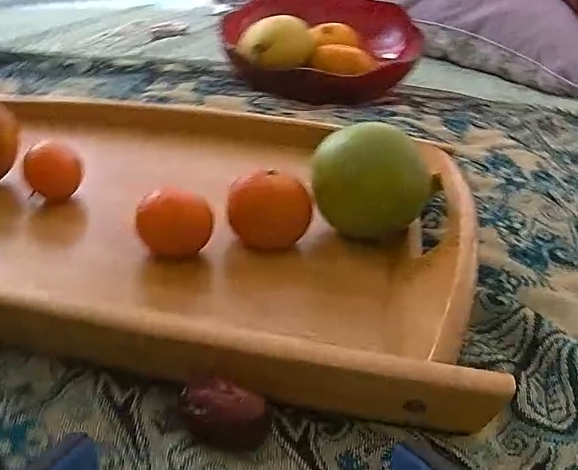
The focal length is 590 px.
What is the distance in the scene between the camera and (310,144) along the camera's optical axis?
0.41 meters

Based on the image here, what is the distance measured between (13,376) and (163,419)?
6.1 cm

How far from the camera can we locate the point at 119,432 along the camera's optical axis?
183 millimetres

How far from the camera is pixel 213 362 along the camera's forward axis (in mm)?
192

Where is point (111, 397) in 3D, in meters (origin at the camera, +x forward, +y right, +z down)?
(0.194, -0.062, 0.056)

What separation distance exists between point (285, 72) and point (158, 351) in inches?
16.08

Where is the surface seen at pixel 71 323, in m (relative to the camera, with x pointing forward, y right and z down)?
(0.197, -0.076, 0.030)

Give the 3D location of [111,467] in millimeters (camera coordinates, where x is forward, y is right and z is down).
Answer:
(170, -55, 72)

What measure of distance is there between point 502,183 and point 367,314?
8.24 inches

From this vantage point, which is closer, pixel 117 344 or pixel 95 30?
pixel 117 344

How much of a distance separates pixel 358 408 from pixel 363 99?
43.1cm

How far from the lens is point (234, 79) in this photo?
60.1cm

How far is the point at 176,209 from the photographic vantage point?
25.6 cm

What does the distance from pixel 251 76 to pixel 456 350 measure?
437 mm

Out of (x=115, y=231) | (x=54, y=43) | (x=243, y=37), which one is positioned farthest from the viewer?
(x=54, y=43)

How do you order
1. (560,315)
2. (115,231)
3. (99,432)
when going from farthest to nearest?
(115,231) → (560,315) → (99,432)

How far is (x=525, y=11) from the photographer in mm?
861

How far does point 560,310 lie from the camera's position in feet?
0.83

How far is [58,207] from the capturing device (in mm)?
306

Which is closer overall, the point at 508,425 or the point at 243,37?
the point at 508,425

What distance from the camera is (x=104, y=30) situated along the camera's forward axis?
3.181ft

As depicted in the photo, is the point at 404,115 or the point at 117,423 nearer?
the point at 117,423

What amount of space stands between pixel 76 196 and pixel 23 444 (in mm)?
178
